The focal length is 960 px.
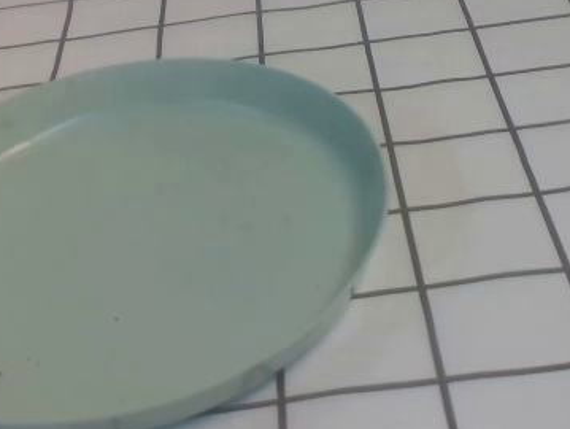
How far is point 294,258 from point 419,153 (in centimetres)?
7.5

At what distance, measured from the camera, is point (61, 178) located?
38.8 centimetres

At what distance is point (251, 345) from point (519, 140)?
140mm

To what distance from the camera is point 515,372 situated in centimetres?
28.3

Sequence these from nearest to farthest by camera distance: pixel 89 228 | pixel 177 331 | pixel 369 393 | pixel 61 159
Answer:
1. pixel 369 393
2. pixel 177 331
3. pixel 89 228
4. pixel 61 159

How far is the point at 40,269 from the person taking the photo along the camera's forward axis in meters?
0.348

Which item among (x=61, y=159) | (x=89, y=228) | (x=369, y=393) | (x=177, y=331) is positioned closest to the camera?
(x=369, y=393)

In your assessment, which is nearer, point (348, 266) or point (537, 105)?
point (348, 266)

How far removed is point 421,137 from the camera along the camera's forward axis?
1.250 feet

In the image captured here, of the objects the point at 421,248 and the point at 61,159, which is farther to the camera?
the point at 61,159

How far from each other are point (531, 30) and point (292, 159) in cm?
13.6

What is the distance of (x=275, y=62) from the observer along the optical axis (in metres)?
0.442

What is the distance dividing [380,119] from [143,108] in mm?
101

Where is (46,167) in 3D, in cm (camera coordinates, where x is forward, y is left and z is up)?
(39.5, 9.6, 1.9)

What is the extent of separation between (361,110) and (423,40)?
2.37 inches

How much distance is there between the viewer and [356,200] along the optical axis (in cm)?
34.8

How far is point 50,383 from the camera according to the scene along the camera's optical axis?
30.5 cm

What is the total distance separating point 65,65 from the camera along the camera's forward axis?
46.4 cm

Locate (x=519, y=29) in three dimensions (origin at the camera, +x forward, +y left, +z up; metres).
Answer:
(0.435, -0.106, 0.084)

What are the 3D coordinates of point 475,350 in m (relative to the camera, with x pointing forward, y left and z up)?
(0.292, -0.058, -0.042)

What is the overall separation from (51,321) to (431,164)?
15.0 centimetres

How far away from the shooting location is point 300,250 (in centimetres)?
33.5
